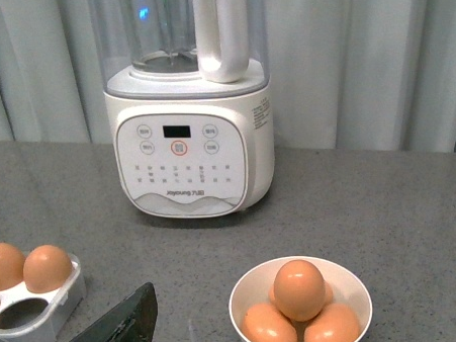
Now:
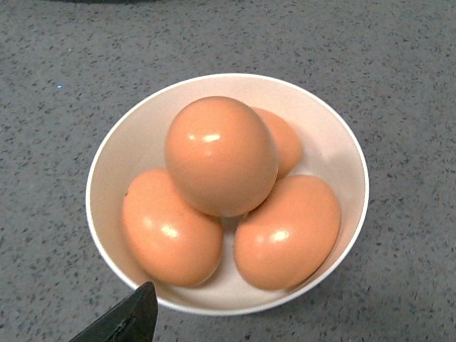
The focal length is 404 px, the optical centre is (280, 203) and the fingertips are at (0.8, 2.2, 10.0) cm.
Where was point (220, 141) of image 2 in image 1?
[303, 277]
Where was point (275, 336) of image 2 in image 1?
out of view
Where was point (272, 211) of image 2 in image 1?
[323, 318]
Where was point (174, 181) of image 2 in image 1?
[275, 303]
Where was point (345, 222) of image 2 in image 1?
[361, 323]
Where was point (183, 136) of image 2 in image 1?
[285, 276]
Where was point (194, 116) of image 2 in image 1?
[289, 267]
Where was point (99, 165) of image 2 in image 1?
[233, 299]
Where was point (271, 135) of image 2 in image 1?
[323, 279]
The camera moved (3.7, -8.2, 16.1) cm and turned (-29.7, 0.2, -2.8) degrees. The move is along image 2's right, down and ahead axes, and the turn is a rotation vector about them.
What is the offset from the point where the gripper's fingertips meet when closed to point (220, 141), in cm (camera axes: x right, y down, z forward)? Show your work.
In image 1: (303, 277)
Lens distortion: small
With the camera's turn undone = (303, 277) rotated by (29.7, -0.2, 2.8) degrees = (304, 63)
Parallax in x = 304 - 220 = 84 px
Pixels from centre = 304 - 280 = 24 px
Depth = (focal length × move right - pixels from centre × move ahead) / parallax = (404 × 3.7 - 24 × 16.1) / 84 = (1494.8 - 386.4) / 84 = 1108.4 / 84 = 13.2 cm
Right of the camera = (x - centre x) × depth / focal length = (220 - 280) × 13.2 / 404 = -2.0 cm
Down from the camera = (y - centre y) × depth / focal length = (141 - 203) × 13.2 / 404 = -2.0 cm
From the fingertips = (right, down, depth) - fingertips = (-2.0, -2.0, 13.2) - (0.8, 2.2, 10.0) = (-2.8, -4.2, 3.2) cm
Between the fingers? no
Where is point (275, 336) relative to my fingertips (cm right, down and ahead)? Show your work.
In image 1: out of view, so can't triangulate
Depth ≈ 18.2 cm
Right of the camera = (x - centre x) × depth / focal length = (275 - 280) × 18.2 / 404 = -0.2 cm
Down from the camera = (y - centre y) × depth / focal length = (336 - 203) × 18.2 / 404 = 6.0 cm
From the fingertips = (right, down, depth) - fingertips = (-0.2, 6.0, 18.2) - (0.8, 2.2, 10.0) = (-1.0, 3.8, 8.2) cm
Between the fingers? no
